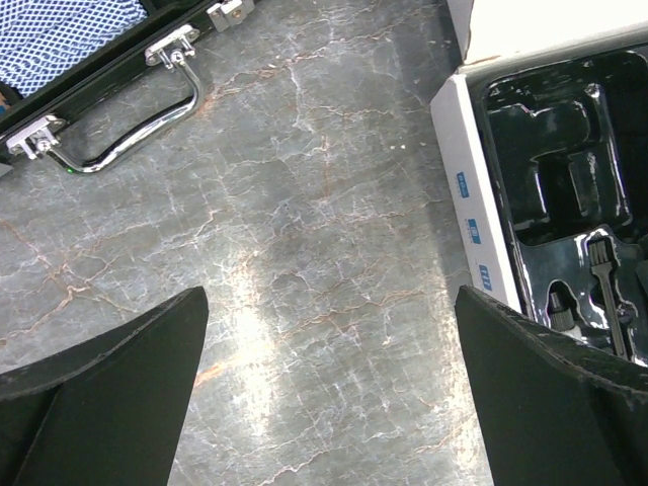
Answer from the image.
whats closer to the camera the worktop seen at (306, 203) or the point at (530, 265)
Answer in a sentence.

Weighing the worktop seen at (306, 203) against the point at (530, 265) for camera distance, the nearer is the point at (530, 265).

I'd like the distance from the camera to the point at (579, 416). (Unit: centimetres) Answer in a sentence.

Looking through the camera, the point at (579, 416) is about 7.4 cm away.

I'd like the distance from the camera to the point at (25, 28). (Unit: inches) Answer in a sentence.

In this image, the depth of the point at (25, 28) is roughly 10.2 in.

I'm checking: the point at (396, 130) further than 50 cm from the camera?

No.

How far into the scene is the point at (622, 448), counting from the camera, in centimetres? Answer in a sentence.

The camera is separated from the point at (622, 448) by 6.3 cm.

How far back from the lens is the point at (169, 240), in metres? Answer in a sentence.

The estimated depth of the point at (169, 240) from the camera is 0.293 m.

